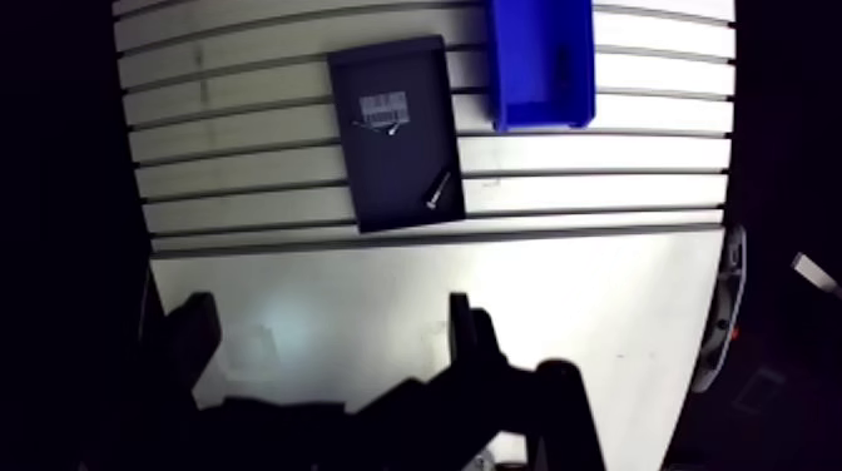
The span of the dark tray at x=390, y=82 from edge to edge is 128mm.
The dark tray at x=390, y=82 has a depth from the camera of 512mm.
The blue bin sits 490mm from the camera.
